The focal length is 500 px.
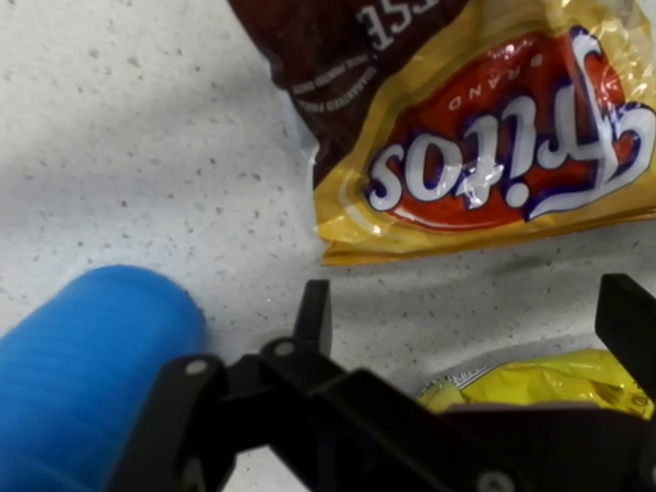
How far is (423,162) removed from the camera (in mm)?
160

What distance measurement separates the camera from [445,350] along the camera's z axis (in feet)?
0.70

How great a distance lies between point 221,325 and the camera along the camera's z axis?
0.21 metres

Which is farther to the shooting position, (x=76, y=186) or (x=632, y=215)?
(x=76, y=186)

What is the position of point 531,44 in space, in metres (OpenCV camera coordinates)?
(0.052, -0.051, 0.122)

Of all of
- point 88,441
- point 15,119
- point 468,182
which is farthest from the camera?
point 15,119

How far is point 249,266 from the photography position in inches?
7.80

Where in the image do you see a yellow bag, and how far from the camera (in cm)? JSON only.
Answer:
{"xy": [551, 379], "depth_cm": 19.3}

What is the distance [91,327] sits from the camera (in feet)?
0.55

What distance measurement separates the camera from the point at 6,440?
0.12 m

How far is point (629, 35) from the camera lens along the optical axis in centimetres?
12.6

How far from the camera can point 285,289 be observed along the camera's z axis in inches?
7.97

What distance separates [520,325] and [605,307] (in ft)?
0.18

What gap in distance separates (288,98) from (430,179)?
53 mm

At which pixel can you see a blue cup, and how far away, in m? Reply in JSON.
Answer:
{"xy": [78, 362], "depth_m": 0.152}

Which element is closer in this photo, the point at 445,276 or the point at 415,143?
the point at 415,143

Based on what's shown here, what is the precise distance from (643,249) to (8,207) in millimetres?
237

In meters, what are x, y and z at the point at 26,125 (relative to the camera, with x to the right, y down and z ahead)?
(-0.101, -0.041, 0.177)

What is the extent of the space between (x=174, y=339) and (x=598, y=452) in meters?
0.15
